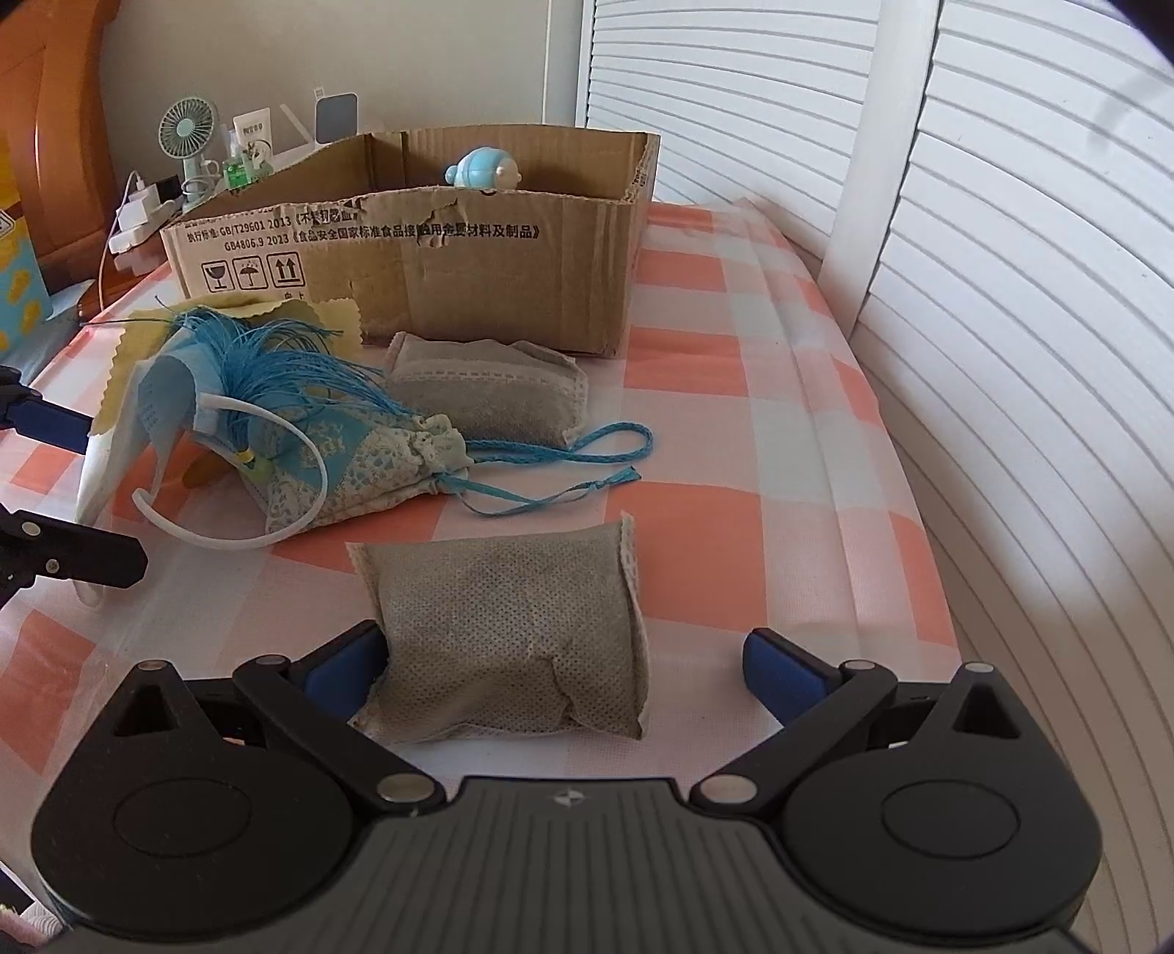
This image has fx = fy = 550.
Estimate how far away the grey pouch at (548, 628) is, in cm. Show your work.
Actual size ≈ 6.3 cm
Edge pixels: (384, 633), (643, 626)
Apparent size = √((643 − 384)² + (633 − 626)²) = 259 px
Distance = focal length × actual size ÷ apparent size = 550 × 6.3 ÷ 259 = 13.4 cm
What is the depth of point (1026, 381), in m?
0.208
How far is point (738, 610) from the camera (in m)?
0.155
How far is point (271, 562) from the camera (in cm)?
16.3
